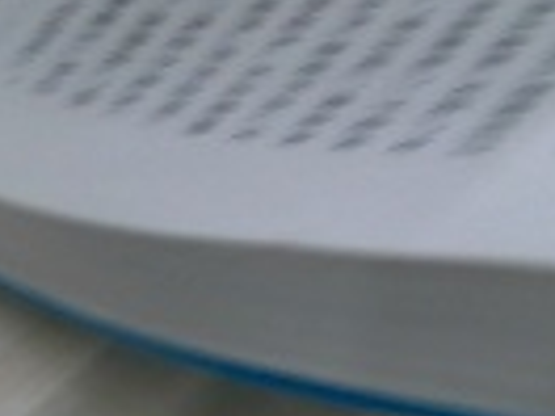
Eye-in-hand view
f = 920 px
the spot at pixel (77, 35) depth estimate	15.9 cm
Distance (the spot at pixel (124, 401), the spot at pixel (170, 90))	5.2 cm
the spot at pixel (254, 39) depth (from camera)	16.3 cm
